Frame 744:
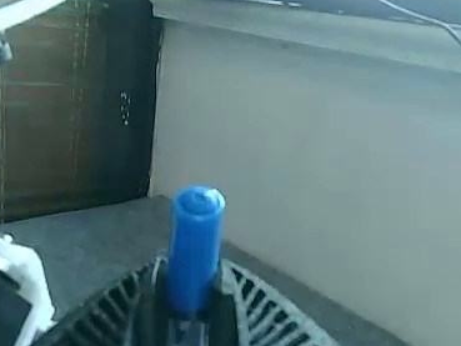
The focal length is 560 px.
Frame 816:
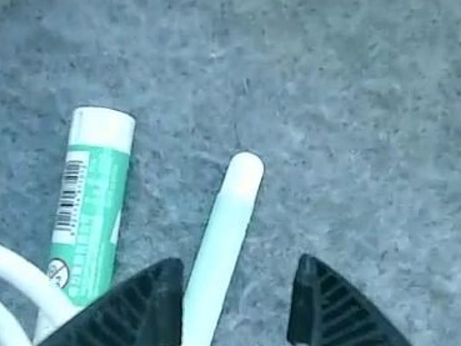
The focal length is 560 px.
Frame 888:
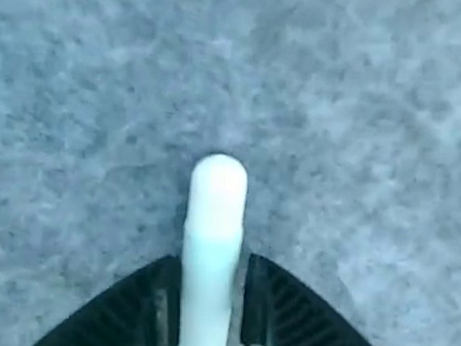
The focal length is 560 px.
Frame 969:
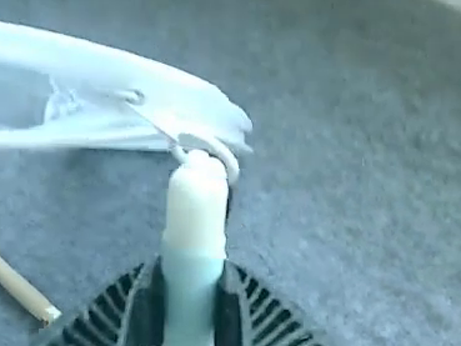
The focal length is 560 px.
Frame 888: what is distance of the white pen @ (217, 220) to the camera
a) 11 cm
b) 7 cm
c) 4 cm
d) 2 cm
a
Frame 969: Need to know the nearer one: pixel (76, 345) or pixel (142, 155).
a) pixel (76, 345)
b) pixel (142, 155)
a
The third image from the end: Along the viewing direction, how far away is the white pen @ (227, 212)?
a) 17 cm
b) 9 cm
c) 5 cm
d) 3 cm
a
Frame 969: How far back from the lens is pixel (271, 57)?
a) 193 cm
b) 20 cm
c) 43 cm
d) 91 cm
c
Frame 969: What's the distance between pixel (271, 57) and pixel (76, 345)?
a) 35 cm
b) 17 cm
a
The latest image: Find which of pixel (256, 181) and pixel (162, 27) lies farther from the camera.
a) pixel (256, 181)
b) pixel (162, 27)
b
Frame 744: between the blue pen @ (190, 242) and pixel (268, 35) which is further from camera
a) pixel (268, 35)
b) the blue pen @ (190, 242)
a
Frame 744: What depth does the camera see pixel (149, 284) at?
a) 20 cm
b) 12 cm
b
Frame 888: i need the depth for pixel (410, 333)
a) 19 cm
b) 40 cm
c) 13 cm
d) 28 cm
c
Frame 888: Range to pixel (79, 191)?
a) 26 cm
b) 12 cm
b
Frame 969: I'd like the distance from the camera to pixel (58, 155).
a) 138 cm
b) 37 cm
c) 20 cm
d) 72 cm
b
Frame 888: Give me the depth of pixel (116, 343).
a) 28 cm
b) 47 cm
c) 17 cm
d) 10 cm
d
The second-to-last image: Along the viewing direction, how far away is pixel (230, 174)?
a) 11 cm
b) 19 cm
a
